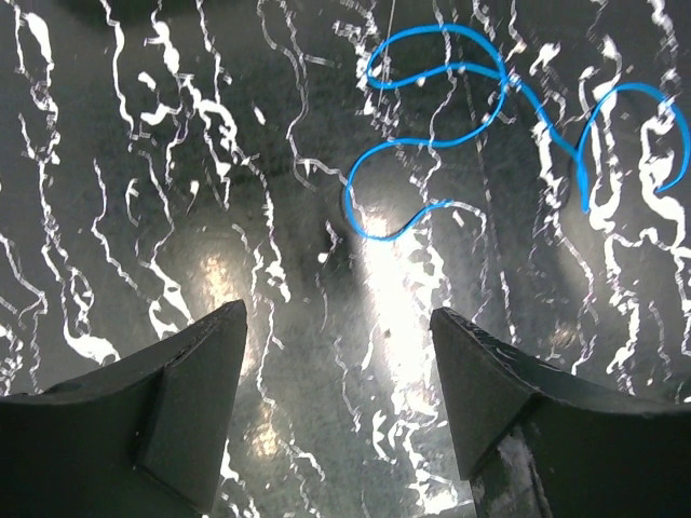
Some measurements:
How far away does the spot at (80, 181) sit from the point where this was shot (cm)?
25.4
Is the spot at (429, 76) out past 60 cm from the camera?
Nope.
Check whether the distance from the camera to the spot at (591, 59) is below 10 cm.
Nope.
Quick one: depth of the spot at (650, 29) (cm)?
26.6
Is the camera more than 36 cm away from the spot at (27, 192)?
Nope.
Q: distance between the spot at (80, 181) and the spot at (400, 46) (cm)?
21.2
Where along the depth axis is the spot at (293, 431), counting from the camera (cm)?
28.2
